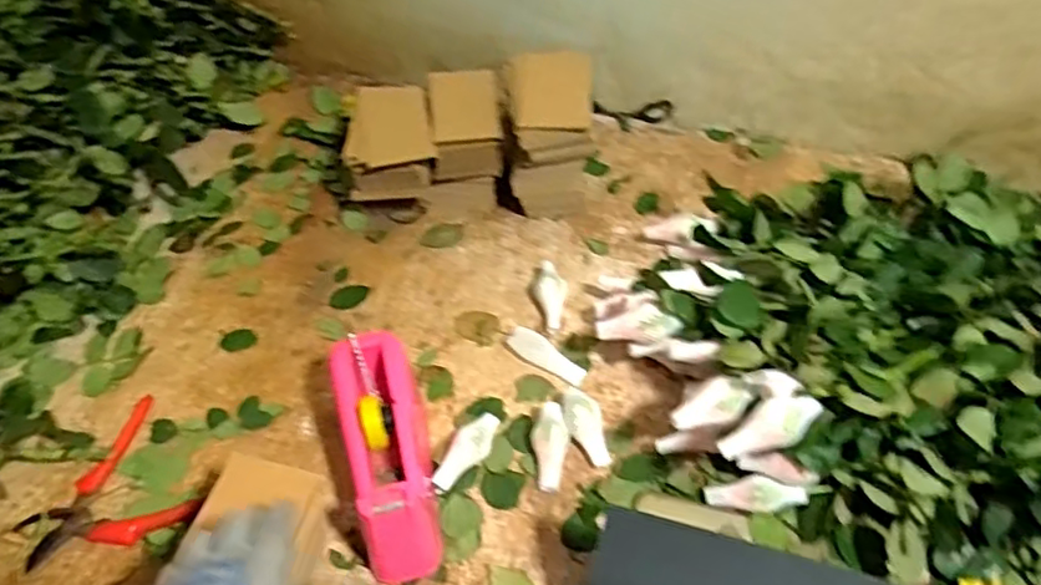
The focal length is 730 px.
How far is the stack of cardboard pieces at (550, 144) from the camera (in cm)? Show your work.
Edge pixels: (549, 51), (556, 217)
Real size ~ 20.4 cm
Apparent size = sqrt((556 - 549)**2 + (217 - 51)**2) = 166 px
Distance = focal length * real size / apparent size = 730 * 20.4 / 166 = 89.7 cm
